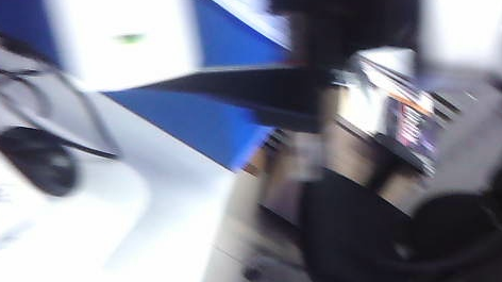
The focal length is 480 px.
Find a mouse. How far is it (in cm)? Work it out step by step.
Position in the image: (33, 150)
Edge pixels: (11, 128), (72, 189)
Size in the image = √((72 − 11)² + (189 − 128)²) = 86 px
Real size ≈ 9.6 cm
Depth = focal length × real size / size in the image = 480 × 9.6 / 86 = 53.6 cm
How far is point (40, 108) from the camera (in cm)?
72.1
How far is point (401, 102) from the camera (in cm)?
191.5
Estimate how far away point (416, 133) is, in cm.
183.1
